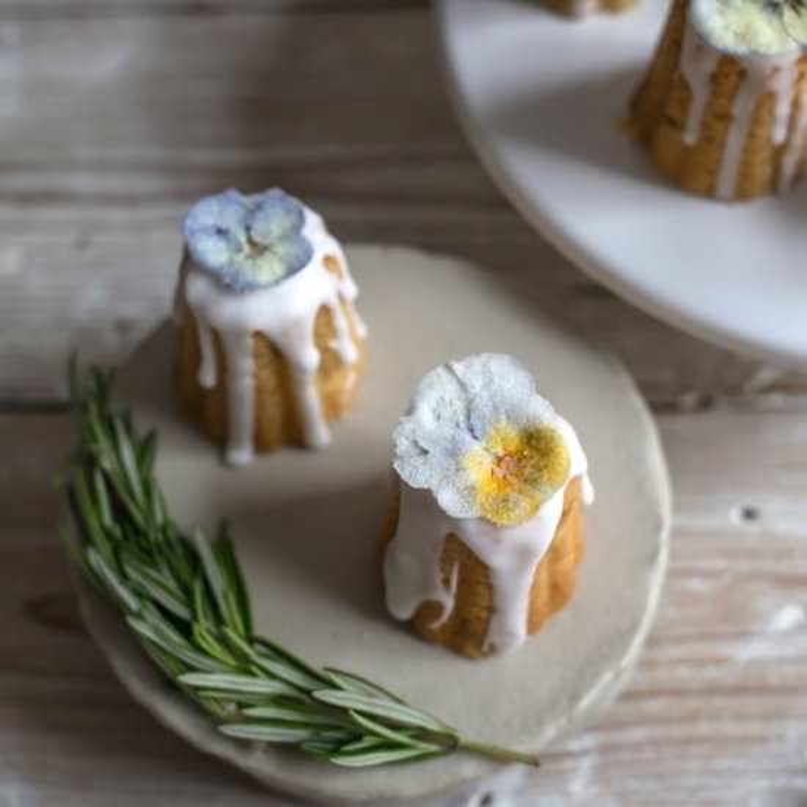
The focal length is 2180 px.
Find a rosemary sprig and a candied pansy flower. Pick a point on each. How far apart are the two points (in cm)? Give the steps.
Rosemary sprig: at (216, 614), depth: about 53.0 cm
Candied pansy flower: at (483, 440), depth: about 49.4 cm
Gap across the image: about 7.6 cm
Depth gap = 53.0 - 49.4 = 3.6 cm
Total distance = sqrt(gap across the image^2 + depth gap^2) = sqrt(7.6^2 + 3.6^2) = 8.4 cm
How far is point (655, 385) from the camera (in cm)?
61.3
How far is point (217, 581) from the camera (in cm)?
53.0
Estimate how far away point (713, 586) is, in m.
0.579
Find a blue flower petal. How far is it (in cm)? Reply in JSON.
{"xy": [248, 238], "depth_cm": 52.7}
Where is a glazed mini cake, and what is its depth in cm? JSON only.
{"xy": [483, 509], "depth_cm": 48.9}
